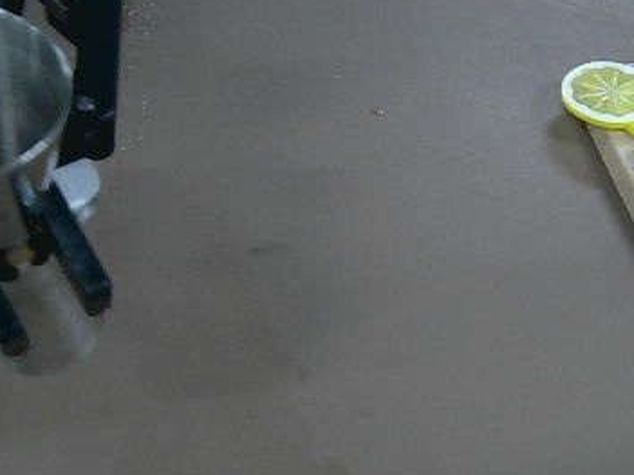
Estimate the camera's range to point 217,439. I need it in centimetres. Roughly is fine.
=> 38 cm
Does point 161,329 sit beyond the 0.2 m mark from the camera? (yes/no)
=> Yes
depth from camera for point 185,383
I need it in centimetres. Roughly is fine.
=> 39 cm
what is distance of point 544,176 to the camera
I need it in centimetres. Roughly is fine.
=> 49 cm
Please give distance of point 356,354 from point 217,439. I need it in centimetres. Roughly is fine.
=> 8 cm
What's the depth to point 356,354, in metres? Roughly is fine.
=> 0.41 m
